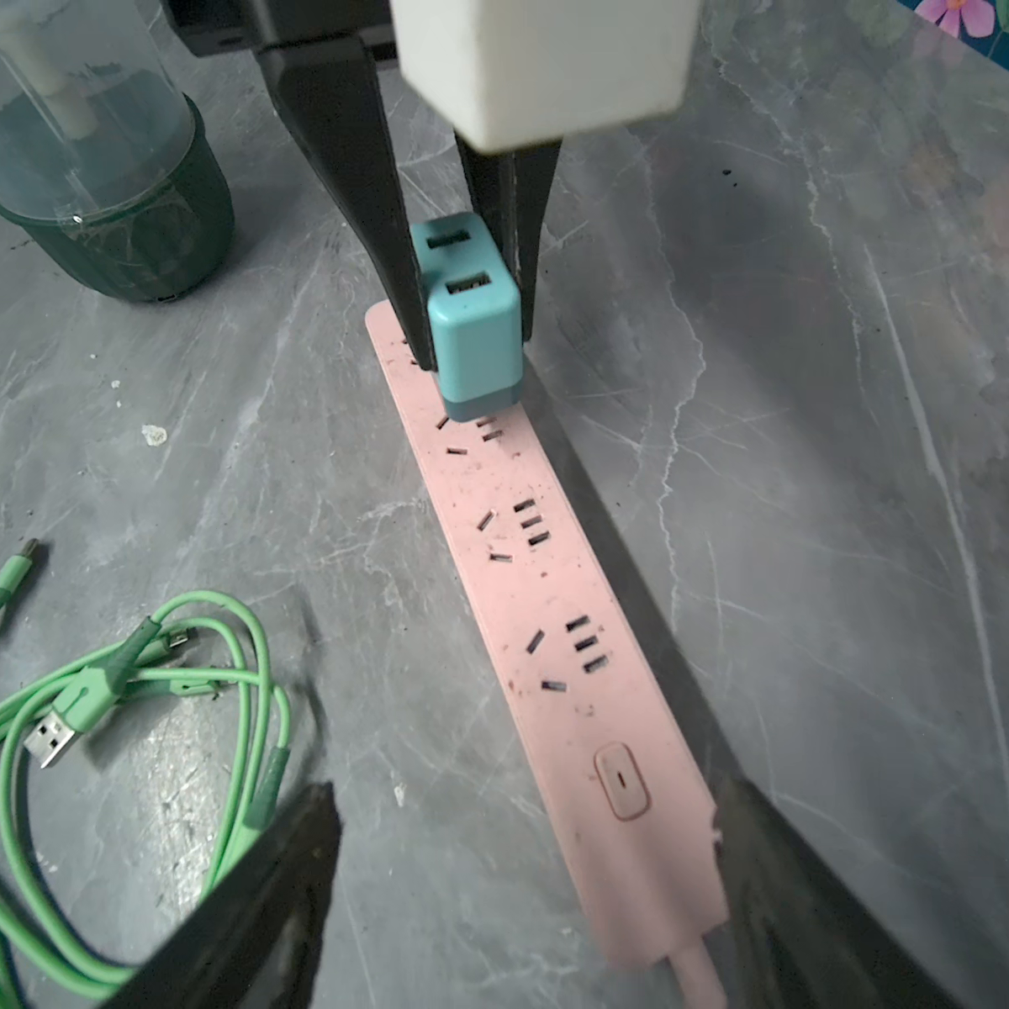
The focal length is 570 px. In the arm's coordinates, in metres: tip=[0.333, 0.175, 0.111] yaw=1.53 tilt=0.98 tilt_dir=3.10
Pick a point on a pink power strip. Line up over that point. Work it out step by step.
Pink power strip: at (558, 613)
Where the gripper would land: (509, 823)
Error right in the picture ≈ 0.015 m
Error up in the picture ≈ 0.054 m
Picture right, in the arm's axes = (cos(yaw), sin(yaw)) = (cos(1.53), sin(1.53)) = (0.041, 0.999)
Picture up, in the arm's axes = (-sin(yaw), cos(yaw)) = (-0.999, 0.041)
Move = error right × picture right + error up × picture up = 0.015 × (0.041, 0.999) + 0.054 × (-0.999, 0.041) = (-0.053, 0.017) m
Goal = tip + move = (0.333, 0.175) + (-0.053, 0.017) = (0.280, 0.192) m
Distance to move = √((-0.053)² + 0.017²) = 0.056 m
Lined up before moving (within 0.02 m)? 0.056 ≥ 0.02, so no
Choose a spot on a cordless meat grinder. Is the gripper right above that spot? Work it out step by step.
Cordless meat grinder: at (87, 157)
Where the gripper would land: (509, 823)
Error right in the picture ≈ -0.165 m
Error up in the picture ≈ 0.205 m
Picture right, in the arm's axes = (cos(yaw), sin(yaw)) = (cos(1.53), sin(1.53)) = (0.041, 0.999)
Picture up, in the arm's axes = (-sin(yaw), cos(yaw)) = (-0.999, 0.041)
Move = error right × picture right + error up × picture up = -0.165 × (0.041, 0.999) + 0.205 × (-0.999, 0.041) = (-0.212, -0.156) m
Goal = tip + move = (0.333, 0.175) + (-0.212, -0.156) = (0.121, 0.019) m
Distance to move = √((-0.212)² + (-0.156)²) = 0.263 m
Lined up (within 0.02 m)? 0.263 ≥ 0.02, so no
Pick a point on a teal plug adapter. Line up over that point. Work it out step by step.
Teal plug adapter: at (471, 340)
Where the gripper would land: (509, 823)
Error right in the picture ≈ -0.011 m
Error up in the picture ≈ 0.108 m
Picture right, in the arm's axes = (cos(yaw), sin(yaw)) = (cos(1.53), sin(1.53)) = (0.041, 0.999)
Picture up, in the arm's axes = (-sin(yaw), cos(yaw)) = (-0.999, 0.041)
Move = error right × picture right + error up × picture up = -0.011 × (0.041, 0.999) + 0.108 × (-0.999, 0.041) = (-0.108, -0.007) m
Goal = tip + move = (0.333, 0.175) + (-0.108, -0.007) = (0.225, 0.168) m
Distance to move = √((-0.108)² + (-0.007)²) = 0.108 m
Lined up before moving (within 0.02 m)? 0.108 ≥ 0.02, so no
